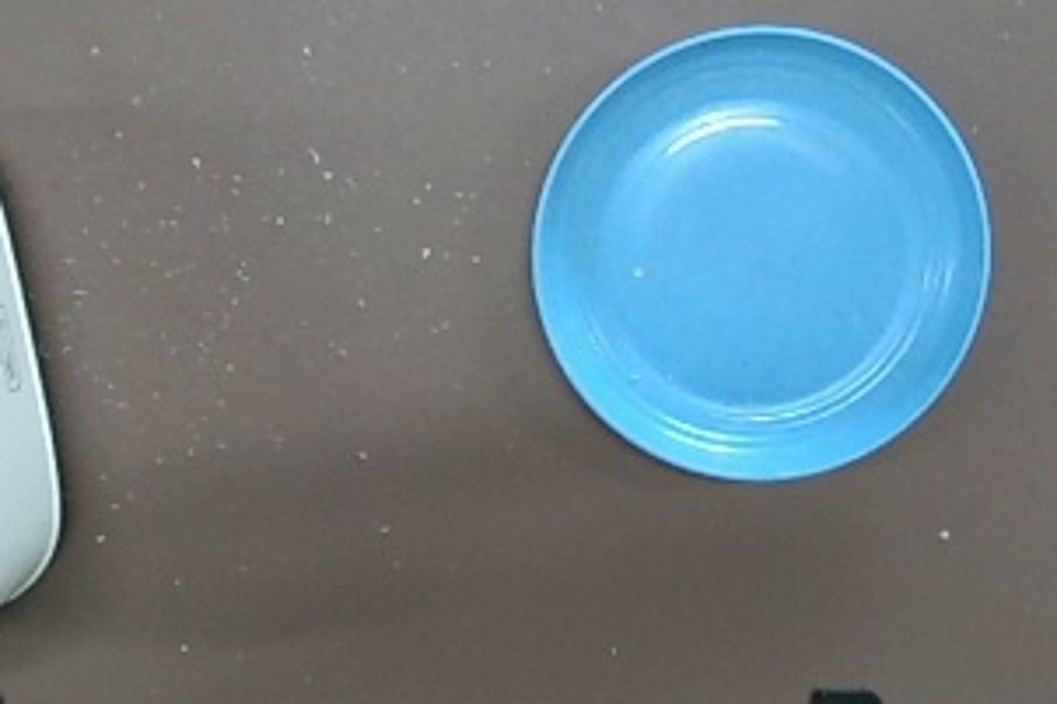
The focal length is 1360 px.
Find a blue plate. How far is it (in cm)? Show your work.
Pixel: (761, 229)
Edges: (533, 253), (988, 253)
Size in pixels = 988 - 533 = 455 px
Real size ≈ 19.7 cm
Distance from the camera = focal length × real size / size in pixels = 1360 × 19.7 / 455 = 58.9 cm
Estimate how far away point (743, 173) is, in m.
0.600
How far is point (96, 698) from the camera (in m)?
0.628
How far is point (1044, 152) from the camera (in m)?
0.607
